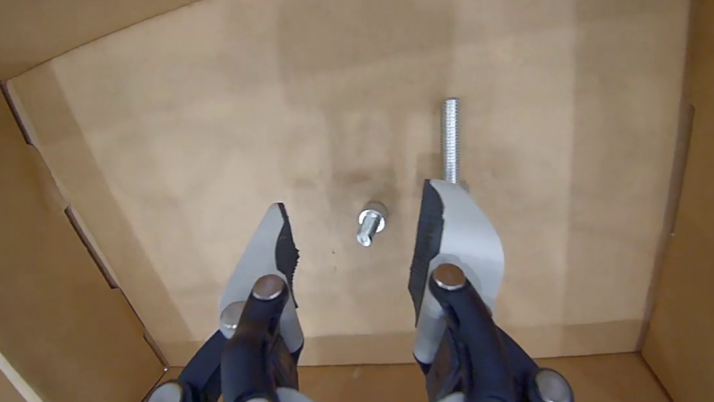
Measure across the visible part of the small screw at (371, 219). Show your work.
True span ≈ 2.1 cm
Endpoints: (358, 241), (382, 204)
Span in pixels = √((382 - 358)² + (241 - 204)²) = 44 px
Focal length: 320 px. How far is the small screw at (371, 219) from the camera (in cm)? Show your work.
Distance = focal length × true span / span in pixels = 320 × 2.1 / 44 = 15.3 cm
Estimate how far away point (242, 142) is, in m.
0.146
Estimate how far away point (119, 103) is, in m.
0.146
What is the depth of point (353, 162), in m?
0.142
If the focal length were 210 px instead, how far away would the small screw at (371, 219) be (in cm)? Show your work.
Distance = focal length × true span / span in pixels = 210 × 2.1 / 44 = 10.0 cm
